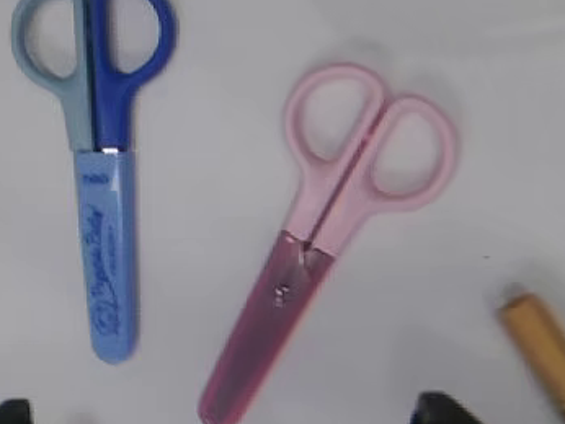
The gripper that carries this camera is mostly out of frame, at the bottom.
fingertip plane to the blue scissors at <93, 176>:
0.145 m
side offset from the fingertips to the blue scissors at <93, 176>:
Left 0.036 m
